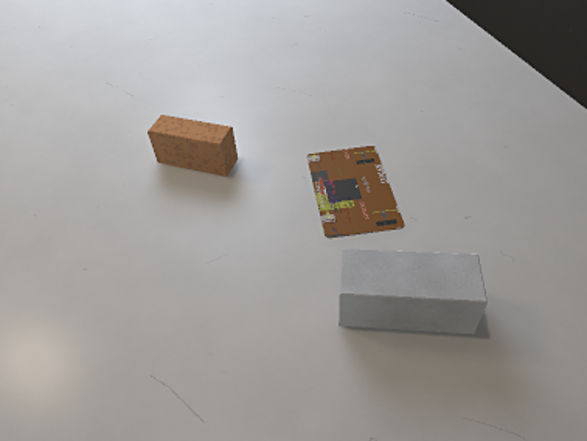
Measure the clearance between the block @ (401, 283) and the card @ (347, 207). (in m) 0.035
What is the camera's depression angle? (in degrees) 48
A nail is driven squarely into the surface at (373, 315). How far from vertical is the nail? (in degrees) 90
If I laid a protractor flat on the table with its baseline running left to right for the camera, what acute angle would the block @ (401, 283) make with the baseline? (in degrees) 5
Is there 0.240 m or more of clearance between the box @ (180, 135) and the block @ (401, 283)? No
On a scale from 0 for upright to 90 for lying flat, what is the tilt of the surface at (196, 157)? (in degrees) 0
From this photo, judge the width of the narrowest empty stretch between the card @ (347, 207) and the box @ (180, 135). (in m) 0.054
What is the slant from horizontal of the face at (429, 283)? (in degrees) 0
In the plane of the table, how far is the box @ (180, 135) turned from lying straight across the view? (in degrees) 19
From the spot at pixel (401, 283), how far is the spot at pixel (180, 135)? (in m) 0.194
